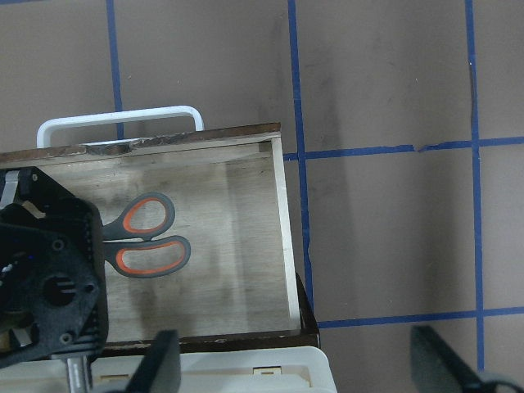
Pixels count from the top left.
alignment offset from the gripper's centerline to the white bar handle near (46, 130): left: 24 cm and up: 10 cm
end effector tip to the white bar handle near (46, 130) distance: 35 cm
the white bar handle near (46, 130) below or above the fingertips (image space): above
